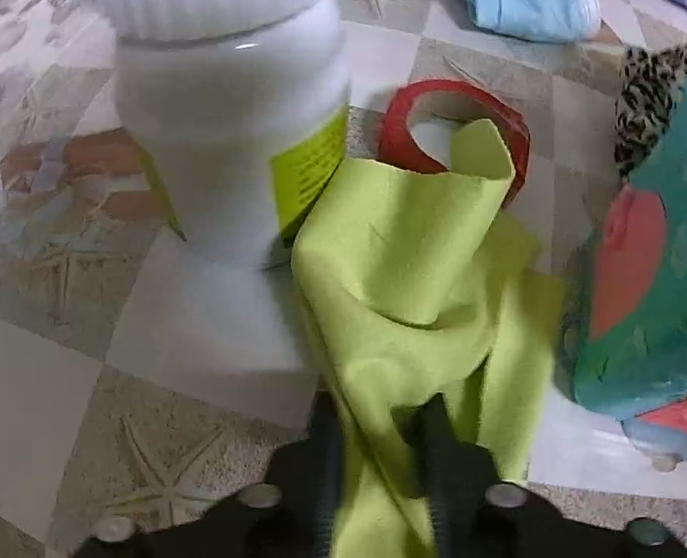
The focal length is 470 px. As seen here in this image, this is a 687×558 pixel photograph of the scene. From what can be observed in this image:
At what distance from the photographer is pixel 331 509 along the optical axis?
0.082 metres

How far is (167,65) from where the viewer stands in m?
0.077

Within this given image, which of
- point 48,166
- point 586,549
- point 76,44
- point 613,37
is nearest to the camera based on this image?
point 586,549

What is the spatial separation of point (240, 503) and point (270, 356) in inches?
2.42

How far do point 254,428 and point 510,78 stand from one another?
183 mm

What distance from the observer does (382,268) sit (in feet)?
0.431

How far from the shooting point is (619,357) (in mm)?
105

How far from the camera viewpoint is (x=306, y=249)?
126mm

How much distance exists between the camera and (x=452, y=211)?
0.419 ft

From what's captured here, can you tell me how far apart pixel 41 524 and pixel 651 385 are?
0.174 m

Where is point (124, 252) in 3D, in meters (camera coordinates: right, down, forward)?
(-0.075, -0.009, 0.149)

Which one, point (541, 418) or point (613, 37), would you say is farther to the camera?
point (613, 37)

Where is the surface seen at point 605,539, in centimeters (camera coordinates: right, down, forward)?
(4.5, 4.6, 6.4)

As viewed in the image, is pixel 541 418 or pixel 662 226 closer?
pixel 662 226

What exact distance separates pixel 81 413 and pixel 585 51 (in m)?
0.282

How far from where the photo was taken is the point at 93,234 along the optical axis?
0.496 ft

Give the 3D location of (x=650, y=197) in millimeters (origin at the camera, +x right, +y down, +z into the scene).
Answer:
(79, -22, 103)

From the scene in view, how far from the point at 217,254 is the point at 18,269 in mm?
82

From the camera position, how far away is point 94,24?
0.211 metres

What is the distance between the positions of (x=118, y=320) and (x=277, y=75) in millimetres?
95

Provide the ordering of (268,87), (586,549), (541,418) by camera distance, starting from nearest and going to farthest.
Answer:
(586,549) < (268,87) < (541,418)

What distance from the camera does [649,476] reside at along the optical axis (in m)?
0.120

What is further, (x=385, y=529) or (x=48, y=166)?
(x=48, y=166)
